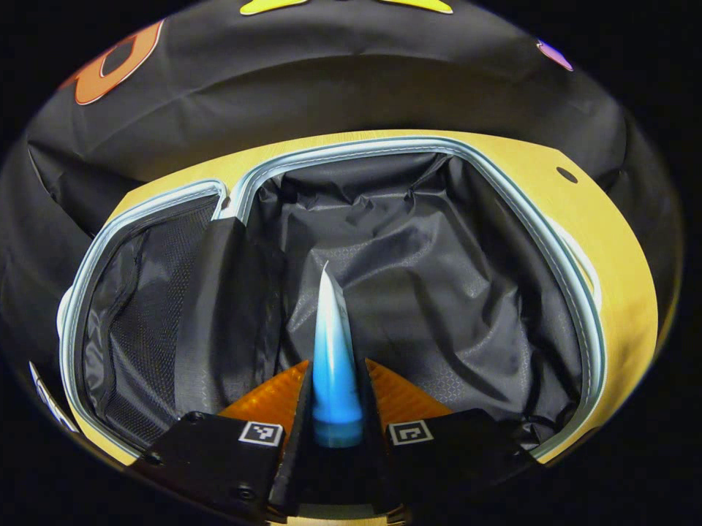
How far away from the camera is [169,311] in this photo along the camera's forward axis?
0.491 feet

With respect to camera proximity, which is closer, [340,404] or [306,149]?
[340,404]

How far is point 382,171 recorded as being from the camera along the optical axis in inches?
8.79

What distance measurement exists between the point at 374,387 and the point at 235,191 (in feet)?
0.643

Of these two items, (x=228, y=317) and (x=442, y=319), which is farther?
(x=442, y=319)

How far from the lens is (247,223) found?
0.551ft

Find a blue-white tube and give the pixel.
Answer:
[332, 351]

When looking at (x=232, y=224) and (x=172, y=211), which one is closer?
(x=232, y=224)

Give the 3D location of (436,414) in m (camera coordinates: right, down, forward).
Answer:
(0.037, 0.071, 0.073)

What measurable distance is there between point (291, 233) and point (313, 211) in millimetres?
40

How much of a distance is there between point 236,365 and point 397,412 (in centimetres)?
9.2

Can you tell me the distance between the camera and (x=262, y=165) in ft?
0.631

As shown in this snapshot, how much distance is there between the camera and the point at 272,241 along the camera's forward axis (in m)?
0.194

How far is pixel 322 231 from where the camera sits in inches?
8.47

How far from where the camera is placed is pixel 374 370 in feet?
0.404

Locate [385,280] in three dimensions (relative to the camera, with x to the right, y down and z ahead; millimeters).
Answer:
(28, 16, 190)

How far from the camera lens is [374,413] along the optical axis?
0.080 meters

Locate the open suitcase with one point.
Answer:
[576,292]

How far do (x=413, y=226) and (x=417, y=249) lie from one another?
0.026m
